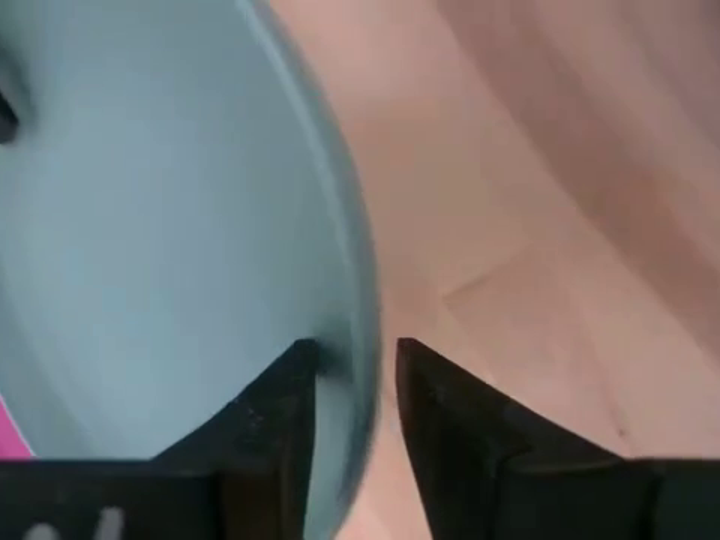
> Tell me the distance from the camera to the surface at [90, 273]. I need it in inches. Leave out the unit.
6.6
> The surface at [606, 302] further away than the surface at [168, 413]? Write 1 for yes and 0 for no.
1
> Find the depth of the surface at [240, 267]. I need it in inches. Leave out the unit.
5.0
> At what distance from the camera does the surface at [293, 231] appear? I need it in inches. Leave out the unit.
4.4
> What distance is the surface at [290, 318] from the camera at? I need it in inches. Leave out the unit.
4.6
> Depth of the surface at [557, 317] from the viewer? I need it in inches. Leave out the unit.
8.8
